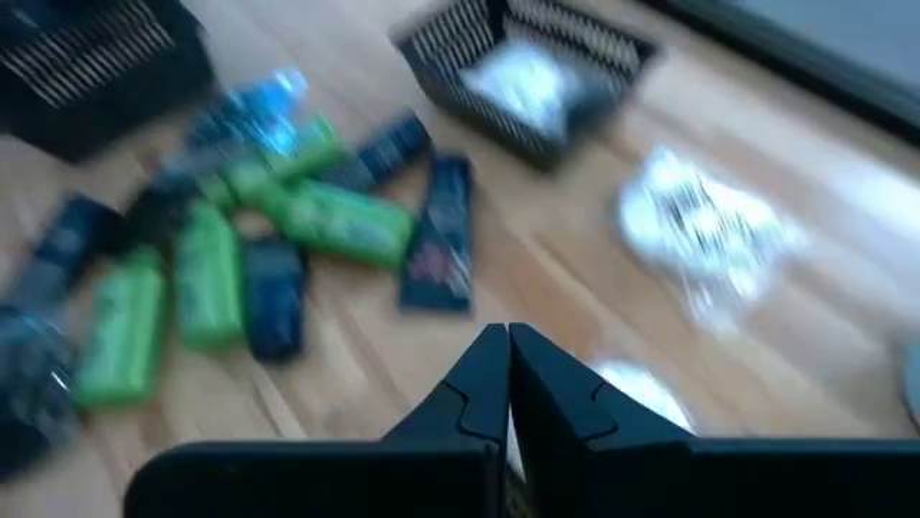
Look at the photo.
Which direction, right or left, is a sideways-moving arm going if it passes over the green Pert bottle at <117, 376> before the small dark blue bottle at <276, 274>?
Right.
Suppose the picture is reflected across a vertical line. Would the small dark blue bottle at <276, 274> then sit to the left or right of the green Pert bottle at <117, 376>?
Left.
